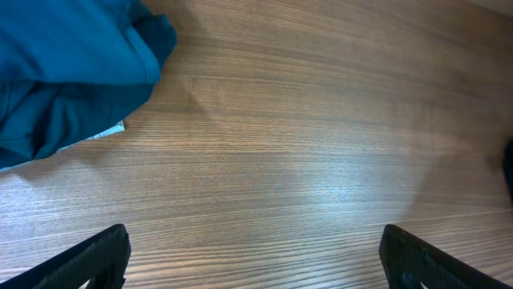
What is the remaining forward travel for the fingers to reach the dark fabric located at <54, 113> (millimeters)? Use a full sentence. Counting only the direction the gripper points, the dark fabric located at <54, 113> is ahead of the jaw tips by 138 mm.
From the jaws, how far left or right is the dark fabric located at <54, 113> (millimeters)? Use a full sentence. Centering the tool tip on the dark fabric located at <54, 113> calls for a sideways translation of 172 mm to the left.
